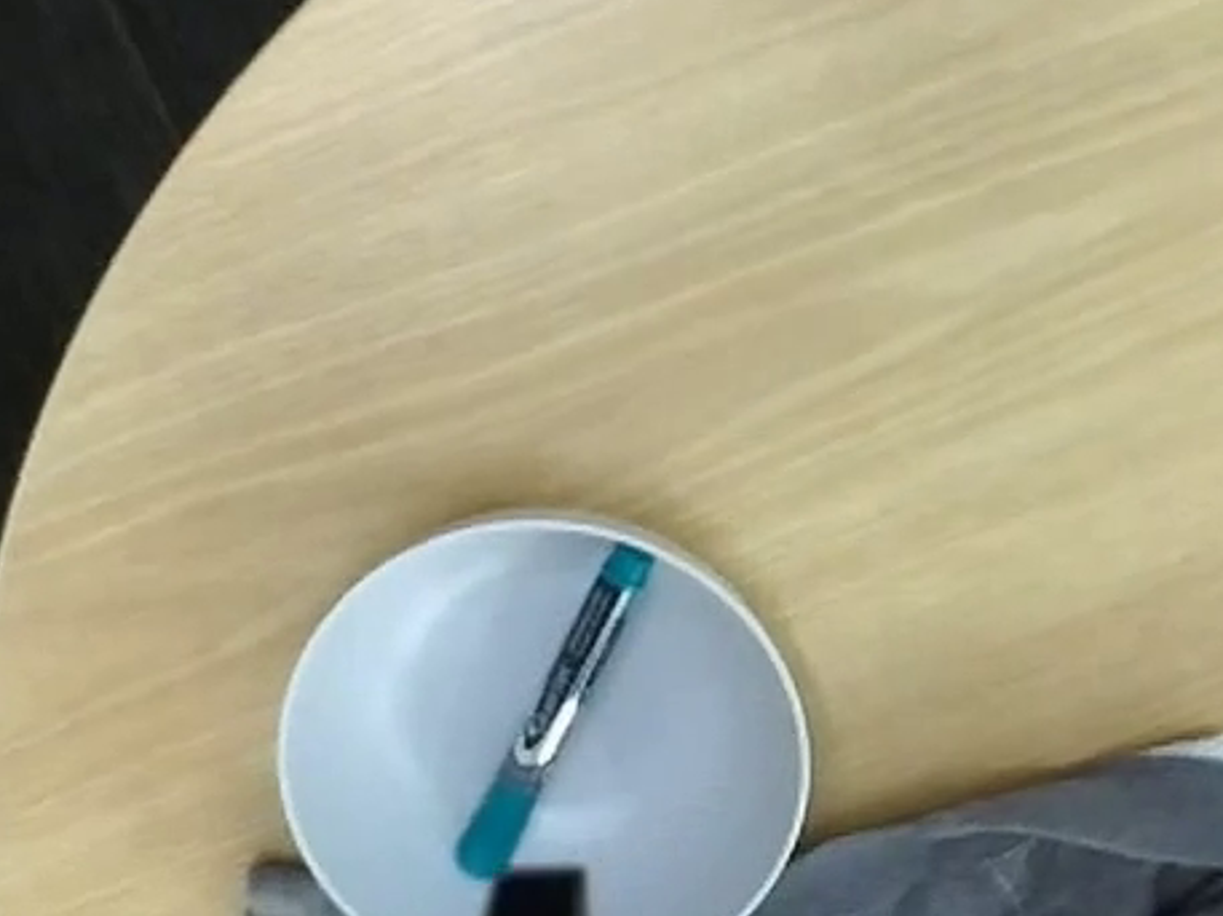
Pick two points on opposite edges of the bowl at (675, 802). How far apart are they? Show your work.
Actual size: about 17.5 cm
Edge pixels: (279, 731), (810, 768)
Size in the image = sqrt((810 - 279)^2 + (768 - 731)^2) = 532 px
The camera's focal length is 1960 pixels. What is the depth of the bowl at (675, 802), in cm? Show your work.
Distance = focal length * actual size / size in the image = 1960 * 17.5 / 532 = 64.5 cm
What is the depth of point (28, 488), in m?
0.640
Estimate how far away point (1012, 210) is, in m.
0.623
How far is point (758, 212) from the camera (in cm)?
61.9
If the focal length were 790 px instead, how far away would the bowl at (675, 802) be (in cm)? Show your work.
Distance = focal length * actual size / size in the image = 790 * 17.5 / 532 = 26.0 cm
